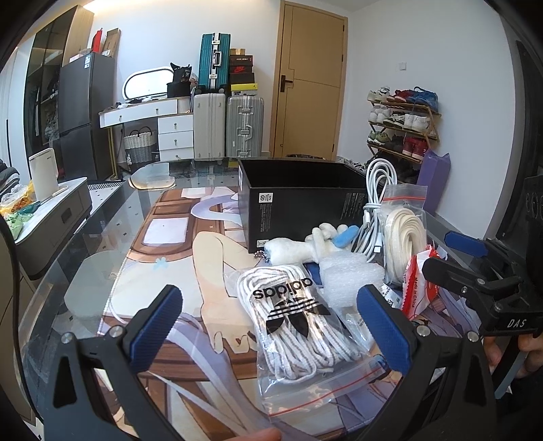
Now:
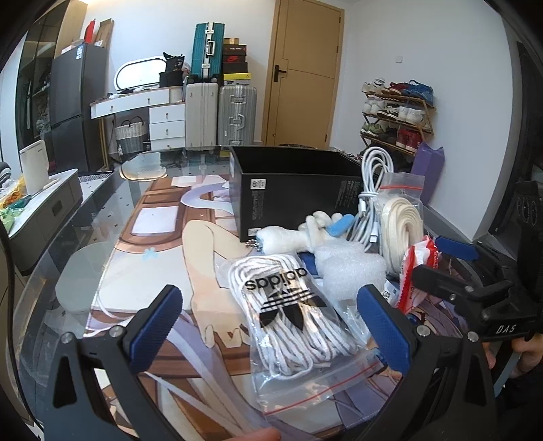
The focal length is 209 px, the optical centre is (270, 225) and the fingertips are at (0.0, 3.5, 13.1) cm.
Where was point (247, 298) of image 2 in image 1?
[255, 306]
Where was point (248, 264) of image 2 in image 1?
[256, 274]
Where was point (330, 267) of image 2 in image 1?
[329, 275]
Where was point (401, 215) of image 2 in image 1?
[404, 226]
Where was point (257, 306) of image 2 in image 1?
[264, 314]
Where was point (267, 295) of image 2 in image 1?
[274, 304]
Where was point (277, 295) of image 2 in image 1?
[284, 304]
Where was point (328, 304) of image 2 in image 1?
[332, 312]
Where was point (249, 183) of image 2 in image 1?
[257, 196]
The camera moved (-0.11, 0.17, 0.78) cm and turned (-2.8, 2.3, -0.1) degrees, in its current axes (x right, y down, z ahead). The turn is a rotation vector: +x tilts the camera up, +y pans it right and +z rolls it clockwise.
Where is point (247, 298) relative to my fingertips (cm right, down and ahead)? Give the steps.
Match in image 1: (255, 306)
Lens distortion: small
Corrected for the turn = (255, 306) rotated by (2.8, -2.3, 0.1) degrees = (247, 295)
Shift in y = 295 − 298 = -3 px, too small to triangulate
Depth by eye ≈ 12.9 cm
Right of the camera ≈ -1.5 cm
Down from the camera ≈ 4.7 cm
From the fingertips = (right, down, depth) − fingertips = (-1.5, 4.7, 12.9) − (0.0, 3.5, 13.1) = (-1.5, 1.2, -0.2) cm
Is that point where the fingertips would close? maybe
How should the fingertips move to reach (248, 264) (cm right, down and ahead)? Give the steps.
Match in image 1: (256, 274)
Lens distortion: small
Corrected for the turn = (256, 274) rotated by (2.8, -2.3, 0.1) degrees = (248, 263)
Shift in y = 263 − 264 = -1 px, too small to triangulate
Depth by eye ≈ 15.1 cm
Right of the camera = (x − centre x) × depth ÷ focal length = (248 − 270) × 15.1 ÷ 209 = -1.6 cm
Down from the camera = (y − centre y) × depth ÷ focal length = (264 − 225) × 15.1 ÷ 209 = 2.8 cm
From the fingertips = (right, down, depth) − fingertips = (-1.6, 2.8, 15.1) − (0.0, 3.5, 13.1) = (-1.6, -0.7, 2.0) cm
Is that point where the fingertips would close? no
